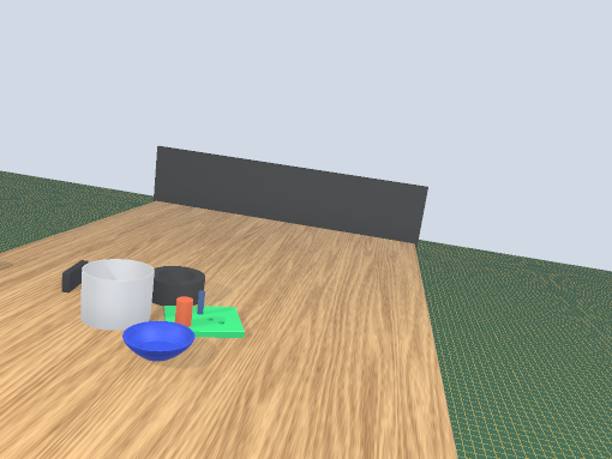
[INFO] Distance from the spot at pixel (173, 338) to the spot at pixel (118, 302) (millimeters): 114mm
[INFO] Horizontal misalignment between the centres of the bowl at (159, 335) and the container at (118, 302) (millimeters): 162mm
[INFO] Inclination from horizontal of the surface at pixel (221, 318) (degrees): 0°
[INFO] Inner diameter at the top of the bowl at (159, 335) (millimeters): 104mm
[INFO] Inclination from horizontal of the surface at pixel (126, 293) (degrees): 90°
